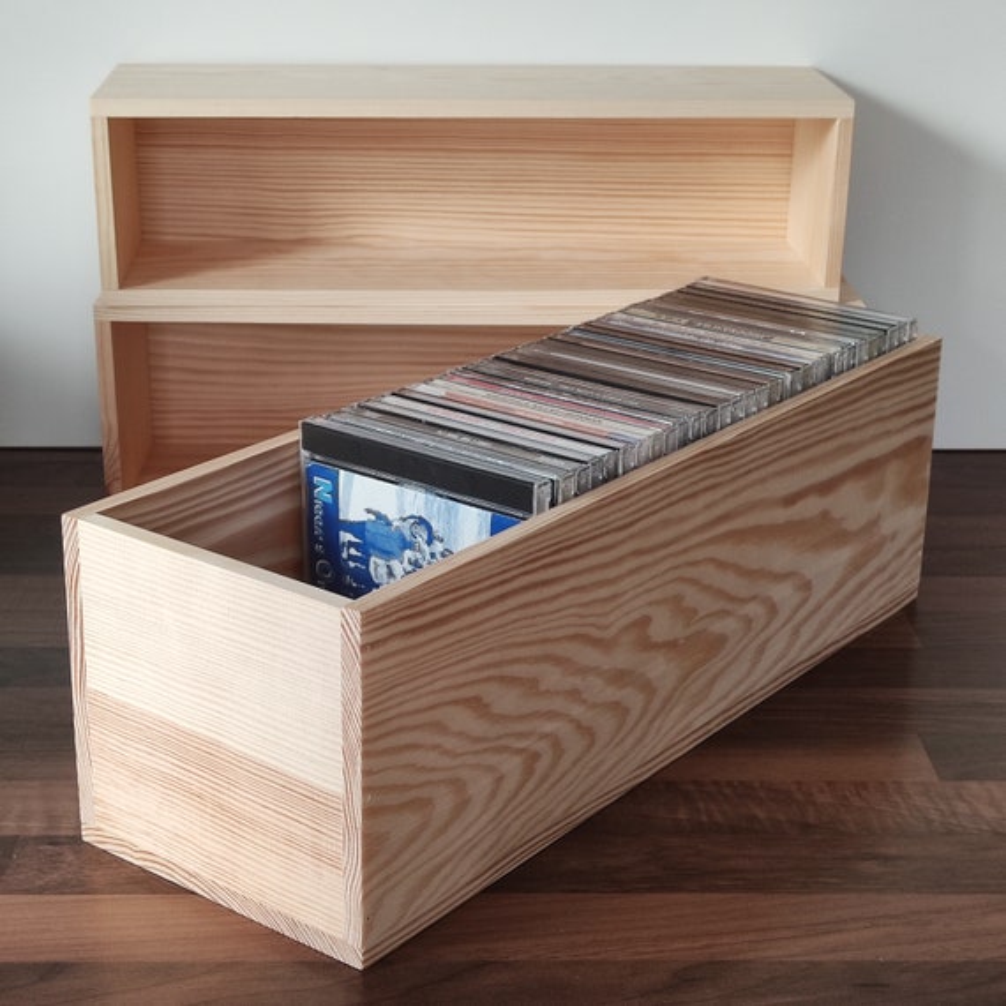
<question>Give me the direct distance from the light wood crate located at [468, 657] to the row of cd case located at [560, 422].
A) 0.36 m
B) 0.17 m</question>
<answer>B</answer>
<question>How far does the camera sit from the row of cd case?
A) 1.37 m
B) 5.95 m
C) 0.66 m
D) 2.85 m</question>
<answer>A</answer>
<question>Tell me the distance from the viewpoint to the box front panel located at [630, 632].
A) 2.27 m
B) 1.35 m
C) 6.35 m
D) 3.79 m</question>
<answer>B</answer>
<question>Which is closer: the surface at [173, 440], the surface at [909, 849]?
A) the surface at [173, 440]
B) the surface at [909, 849]</question>
<answer>B</answer>
<question>Is the surface at [615, 807] nearer the camera than the surface at [66, 293] is?
A) Yes
B) No</question>
<answer>A</answer>
<question>distance from camera to the light wood crate located at [468, 657]?
A) 2.11 m
B) 1.25 m</question>
<answer>B</answer>
<question>Based on this photo, what's the distance between the box front panel located at [630, 632] and the surface at [173, 440]?
A) 1.23 m
B) 0.62 m
C) 0.31 m</question>
<answer>B</answer>
